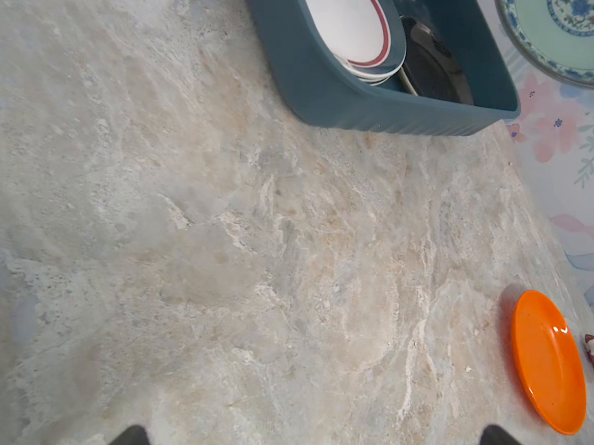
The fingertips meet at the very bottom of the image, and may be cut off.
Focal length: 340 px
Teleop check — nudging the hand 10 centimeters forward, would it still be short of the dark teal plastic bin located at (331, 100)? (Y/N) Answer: Y
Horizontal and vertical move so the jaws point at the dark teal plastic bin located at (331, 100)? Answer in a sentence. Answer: Shift it 0.9 centimeters to the right and 6.2 centimeters up.
